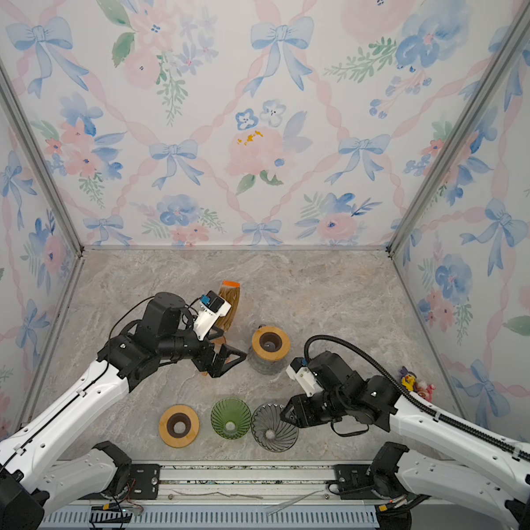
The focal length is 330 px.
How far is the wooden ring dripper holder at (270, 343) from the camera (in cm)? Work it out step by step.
Edges: (257, 355), (282, 331)
Physical span ≈ 9.6 cm
Span in the image = √((282 - 257)² + (355 - 331)²) = 35 px
Distance = focal length · physical span / span in the image = 330 · 9.6 / 35 = 90.5 cm
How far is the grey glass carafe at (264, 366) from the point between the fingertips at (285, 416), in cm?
14.8
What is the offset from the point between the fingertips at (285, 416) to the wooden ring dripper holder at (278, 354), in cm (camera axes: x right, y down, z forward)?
-0.5, -13.5, 6.5
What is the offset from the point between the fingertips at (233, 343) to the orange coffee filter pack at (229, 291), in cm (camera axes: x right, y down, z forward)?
0.4, -10.6, 29.0
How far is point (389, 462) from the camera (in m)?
0.66
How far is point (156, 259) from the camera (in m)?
1.22
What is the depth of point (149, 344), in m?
0.58
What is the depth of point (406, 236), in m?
1.21
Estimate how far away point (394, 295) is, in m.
1.12
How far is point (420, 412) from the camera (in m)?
0.53
